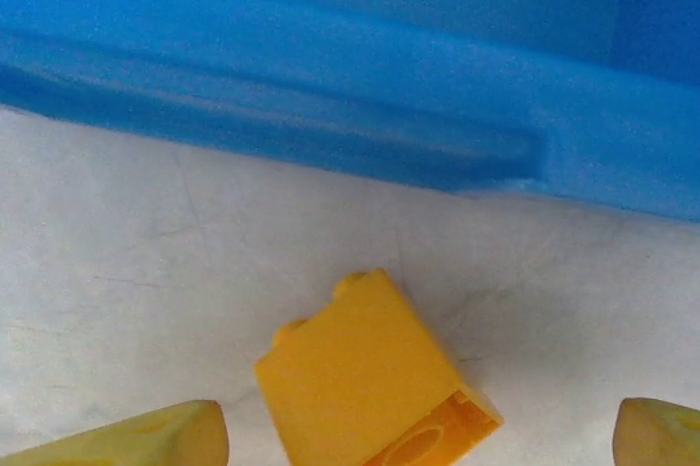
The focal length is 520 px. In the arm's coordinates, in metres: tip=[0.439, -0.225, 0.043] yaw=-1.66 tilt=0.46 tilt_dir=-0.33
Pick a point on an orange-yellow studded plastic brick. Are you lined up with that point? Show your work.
Orange-yellow studded plastic brick: at (374, 412)
Going straight down, the gripper lands at: (419, 428)
Gap right in the image ≈ -0.009 m
Gap up in the image ≈ 0.005 m
Image right, in the arm's axes = (cos(yaw), sin(yaw)) = (cos(-1.66), sin(-1.66)) = (-0.089, -0.996)
Image up, in the arm's axes = (-sin(yaw), cos(yaw)) = (0.996, -0.089)
Move = gap right · image right + gap up · image up = -0.009 · (-0.089, -0.996) + 0.005 · (0.996, -0.089) = (0.006, 0.009) m
Goal = tip + move = (0.439, -0.225) + (0.006, 0.009) = (0.445, -0.216) m
Length of the move = √(0.006² + 0.009²) = 0.011 m
Lined up (within 0.02 m)? 0.011 < 0.02, so yes
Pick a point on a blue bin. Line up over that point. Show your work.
Blue bin: at (647, 62)
Going straight down, the gripper lands at: (419, 428)
Gap right in the image ≈ 0.043 m
Gap up in the image ≈ 0.066 m
Image right, in the arm's axes = (cos(yaw), sin(yaw)) = (cos(-1.66), sin(-1.66)) = (-0.089, -0.996)
Image up, in the arm's axes = (-sin(yaw), cos(yaw)) = (0.996, -0.089)
Move = gap right · image right + gap up · image up = 0.043 · (-0.089, -0.996) + 0.066 · (0.996, -0.089) = (0.062, -0.049) m
Goal = tip + move = (0.439, -0.225) + (0.062, -0.049) = (0.501, -0.274) m
Length of the move = √(0.062² + (-0.049)²) = 0.079 m
Lined up already (within 0.02 m)? 0.079 ≥ 0.02, so no
